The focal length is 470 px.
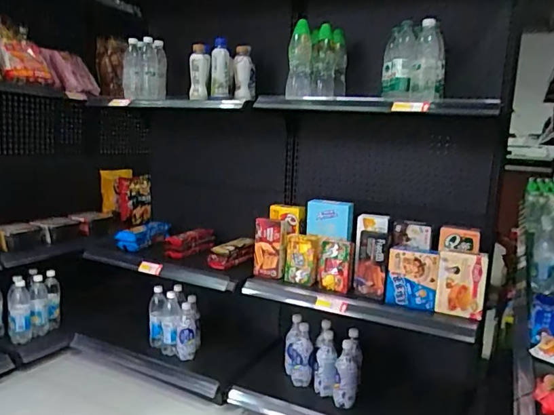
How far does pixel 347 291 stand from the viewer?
139.9 cm

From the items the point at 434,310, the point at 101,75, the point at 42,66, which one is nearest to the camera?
the point at 434,310

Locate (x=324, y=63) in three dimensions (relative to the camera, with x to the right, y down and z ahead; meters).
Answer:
(0.140, -0.428, 1.390)

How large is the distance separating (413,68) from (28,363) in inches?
59.93

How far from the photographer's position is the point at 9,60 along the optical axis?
1514mm

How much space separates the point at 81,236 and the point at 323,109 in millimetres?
1075

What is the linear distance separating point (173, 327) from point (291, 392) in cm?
43.5

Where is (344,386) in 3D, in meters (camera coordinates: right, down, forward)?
(0.191, 0.506, 1.326)

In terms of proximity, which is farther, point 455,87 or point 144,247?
point 144,247

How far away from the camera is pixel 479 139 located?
1.420 meters

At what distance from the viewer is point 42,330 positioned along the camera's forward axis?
1.641 meters

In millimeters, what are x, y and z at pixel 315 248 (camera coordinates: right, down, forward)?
(116, 124, 1414)

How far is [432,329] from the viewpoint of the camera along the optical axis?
1.240 m

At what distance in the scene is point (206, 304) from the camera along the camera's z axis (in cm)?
163.9

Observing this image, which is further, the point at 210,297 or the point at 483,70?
the point at 210,297

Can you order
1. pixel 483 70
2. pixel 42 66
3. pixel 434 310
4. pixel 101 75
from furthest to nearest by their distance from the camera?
pixel 101 75
pixel 42 66
pixel 483 70
pixel 434 310

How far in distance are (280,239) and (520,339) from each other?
0.702 metres

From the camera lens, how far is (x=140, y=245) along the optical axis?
1679 millimetres

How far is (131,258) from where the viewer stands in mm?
1581

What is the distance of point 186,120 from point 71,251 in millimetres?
656

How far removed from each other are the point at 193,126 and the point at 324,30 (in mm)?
513

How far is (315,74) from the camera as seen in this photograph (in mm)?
1401

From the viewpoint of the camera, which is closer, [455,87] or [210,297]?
[455,87]
